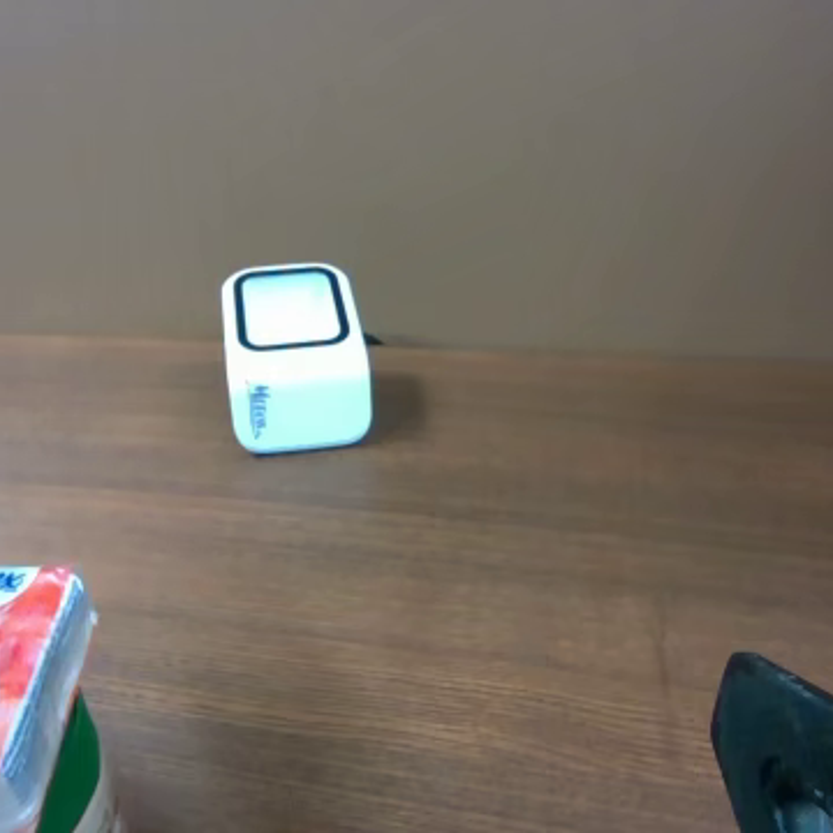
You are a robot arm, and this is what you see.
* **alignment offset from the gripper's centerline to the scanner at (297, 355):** left: 38 mm, then down: 91 mm
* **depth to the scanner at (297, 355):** 473 mm
